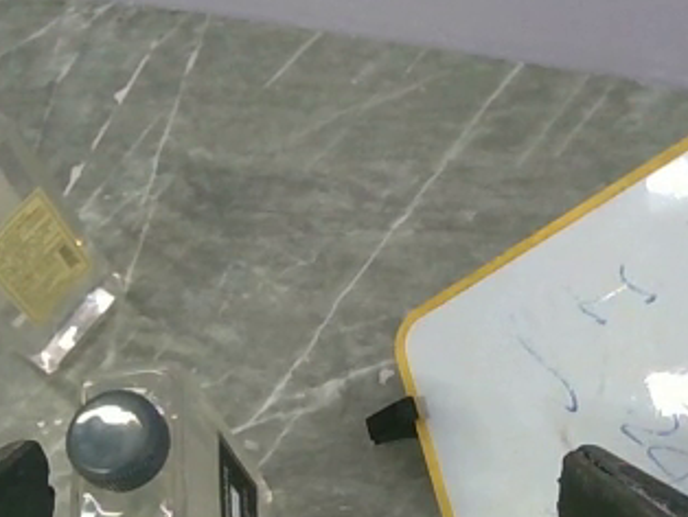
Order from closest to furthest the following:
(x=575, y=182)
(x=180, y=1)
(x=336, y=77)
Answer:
(x=575, y=182) → (x=336, y=77) → (x=180, y=1)

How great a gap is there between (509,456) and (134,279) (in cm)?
27.5

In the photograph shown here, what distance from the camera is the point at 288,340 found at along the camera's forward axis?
51.7 cm

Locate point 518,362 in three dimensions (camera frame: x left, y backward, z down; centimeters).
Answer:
(-8.5, -42.0, 5.1)

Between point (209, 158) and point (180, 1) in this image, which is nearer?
point (209, 158)

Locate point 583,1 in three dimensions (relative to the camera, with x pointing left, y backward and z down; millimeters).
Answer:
(-150, -560, -160)

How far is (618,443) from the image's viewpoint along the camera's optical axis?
1.228 ft

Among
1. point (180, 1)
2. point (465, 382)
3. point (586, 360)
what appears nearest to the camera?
point (586, 360)

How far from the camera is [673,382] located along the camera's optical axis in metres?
0.368

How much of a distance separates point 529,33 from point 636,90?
0.081 metres

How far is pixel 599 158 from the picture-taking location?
1.836 ft

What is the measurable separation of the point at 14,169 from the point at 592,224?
0.932ft

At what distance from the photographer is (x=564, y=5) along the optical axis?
1.866 ft

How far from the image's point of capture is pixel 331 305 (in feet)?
1.728

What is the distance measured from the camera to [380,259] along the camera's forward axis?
0.540 meters

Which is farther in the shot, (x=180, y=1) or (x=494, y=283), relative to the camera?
(x=180, y=1)

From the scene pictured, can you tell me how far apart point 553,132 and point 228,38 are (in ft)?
0.833

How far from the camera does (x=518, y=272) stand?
43.6cm

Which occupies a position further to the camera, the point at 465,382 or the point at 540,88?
the point at 540,88

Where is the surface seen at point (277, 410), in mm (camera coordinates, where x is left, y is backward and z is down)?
(39, -492, 88)

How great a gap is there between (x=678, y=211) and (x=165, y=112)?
378 mm

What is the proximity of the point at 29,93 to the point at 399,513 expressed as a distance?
431mm

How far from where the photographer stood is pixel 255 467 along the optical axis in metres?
0.428
